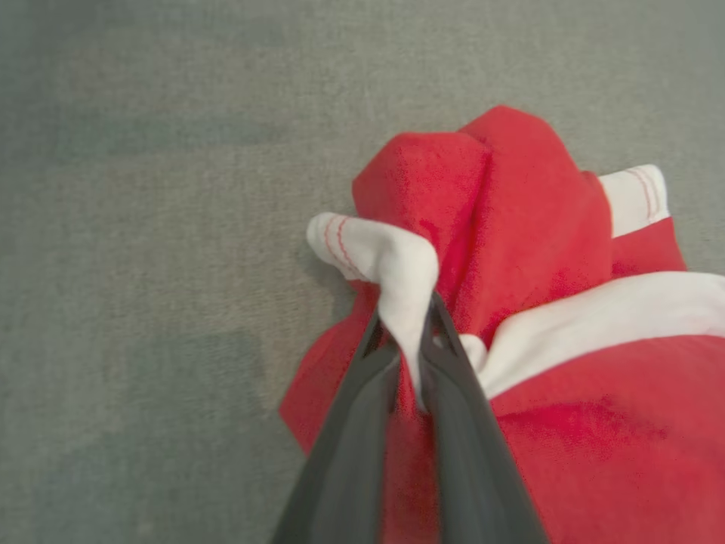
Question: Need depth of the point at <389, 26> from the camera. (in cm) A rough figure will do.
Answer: 16 cm

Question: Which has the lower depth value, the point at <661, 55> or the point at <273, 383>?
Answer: the point at <273, 383>

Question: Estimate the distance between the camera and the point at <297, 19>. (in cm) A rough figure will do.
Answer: 16 cm

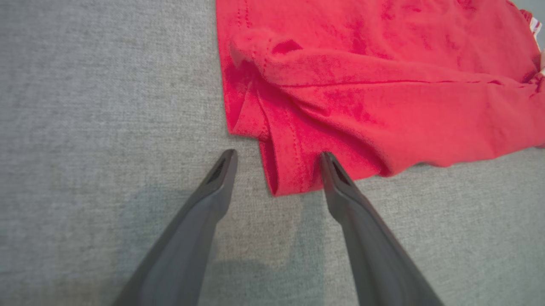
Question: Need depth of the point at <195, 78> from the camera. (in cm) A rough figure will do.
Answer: 10 cm

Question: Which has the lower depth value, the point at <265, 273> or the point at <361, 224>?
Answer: the point at <361, 224>

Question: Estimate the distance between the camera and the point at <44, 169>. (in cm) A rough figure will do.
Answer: 7 cm

